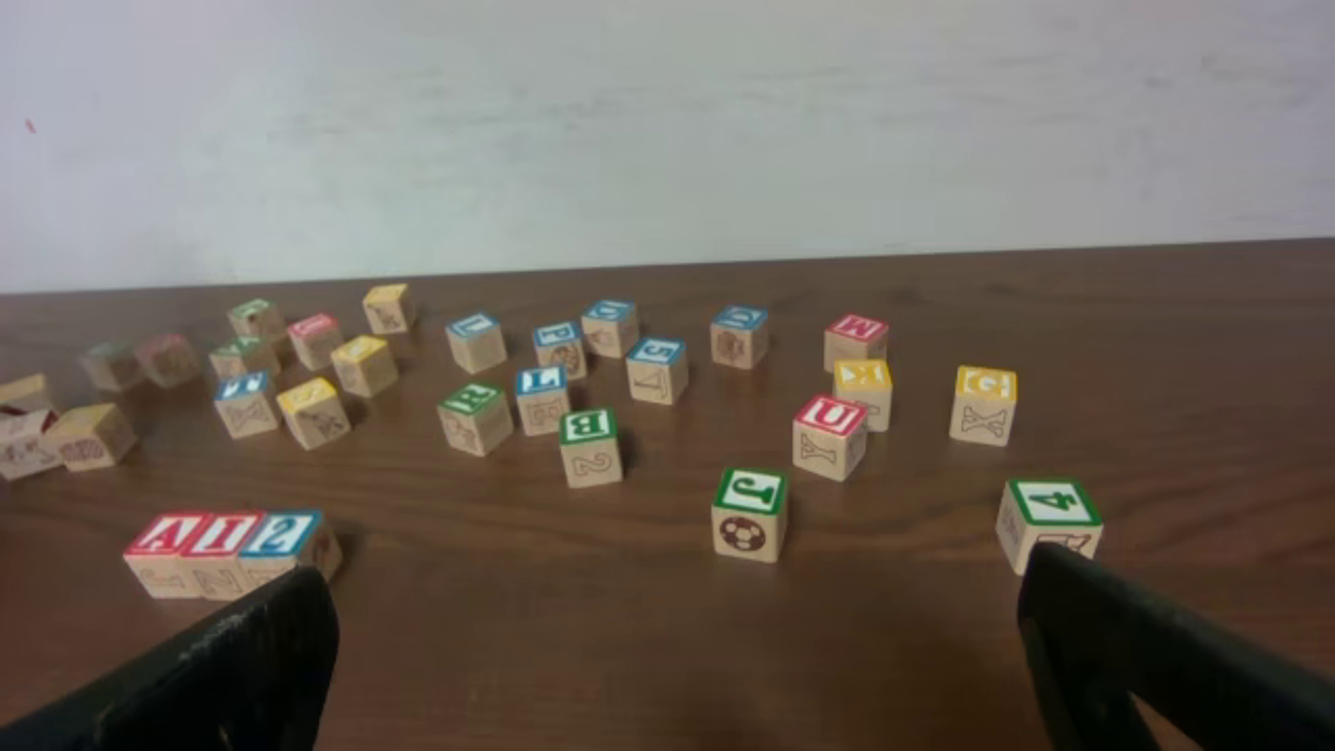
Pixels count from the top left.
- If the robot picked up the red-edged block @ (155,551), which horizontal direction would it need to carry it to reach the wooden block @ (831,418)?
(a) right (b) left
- a
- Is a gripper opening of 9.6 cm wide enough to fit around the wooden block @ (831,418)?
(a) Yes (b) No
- a
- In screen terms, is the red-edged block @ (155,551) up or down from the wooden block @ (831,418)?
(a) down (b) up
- a
